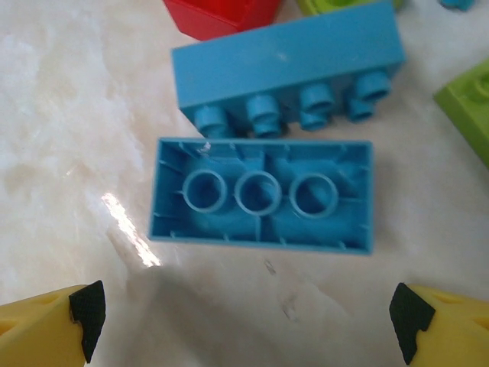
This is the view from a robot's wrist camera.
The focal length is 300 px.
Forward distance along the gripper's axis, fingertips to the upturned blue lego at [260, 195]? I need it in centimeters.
Roughly 1.9 centimetres ahead of the tips.

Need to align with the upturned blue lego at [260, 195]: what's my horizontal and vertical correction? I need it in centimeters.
Translate 0.5 centimetres to the right and 2.7 centimetres up.

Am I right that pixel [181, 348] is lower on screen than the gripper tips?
Yes.

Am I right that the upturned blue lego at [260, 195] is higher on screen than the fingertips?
Yes.

